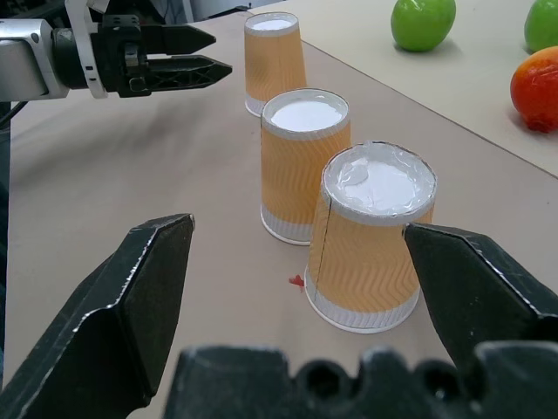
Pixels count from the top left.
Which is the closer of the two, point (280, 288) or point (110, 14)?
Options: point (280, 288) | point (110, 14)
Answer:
point (280, 288)
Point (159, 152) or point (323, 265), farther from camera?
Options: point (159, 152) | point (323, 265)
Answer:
point (159, 152)
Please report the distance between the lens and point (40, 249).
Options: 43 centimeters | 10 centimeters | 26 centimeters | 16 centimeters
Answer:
26 centimeters
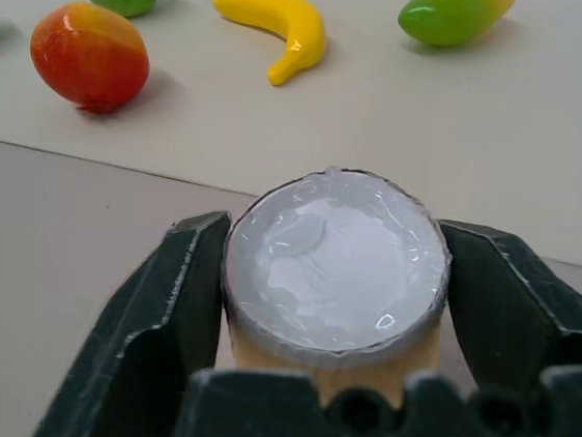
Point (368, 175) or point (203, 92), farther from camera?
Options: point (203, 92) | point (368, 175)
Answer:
point (203, 92)
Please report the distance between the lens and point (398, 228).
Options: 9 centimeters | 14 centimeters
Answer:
9 centimeters
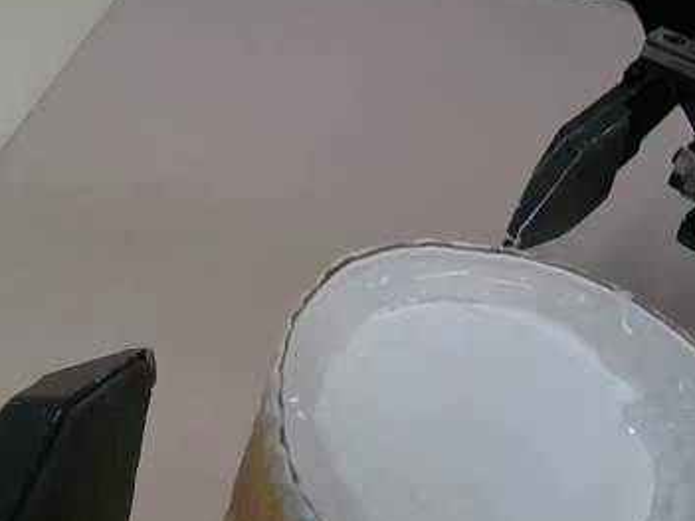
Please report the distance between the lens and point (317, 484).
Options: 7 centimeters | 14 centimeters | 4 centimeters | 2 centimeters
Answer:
7 centimeters
